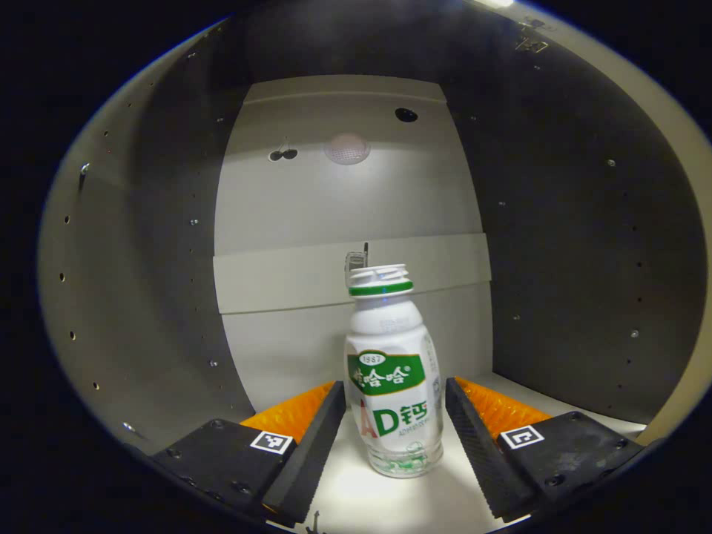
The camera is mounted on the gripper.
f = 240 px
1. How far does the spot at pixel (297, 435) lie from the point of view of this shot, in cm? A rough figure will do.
Estimated at 8 cm.
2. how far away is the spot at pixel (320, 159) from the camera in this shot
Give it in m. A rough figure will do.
It's about 0.28 m away.
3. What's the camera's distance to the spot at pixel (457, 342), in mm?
Maybe 285 mm.
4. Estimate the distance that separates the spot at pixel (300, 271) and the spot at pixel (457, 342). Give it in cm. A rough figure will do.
Best guess: 23 cm.
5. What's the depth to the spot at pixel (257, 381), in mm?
254 mm, roughly.
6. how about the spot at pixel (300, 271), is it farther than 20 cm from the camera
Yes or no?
Yes
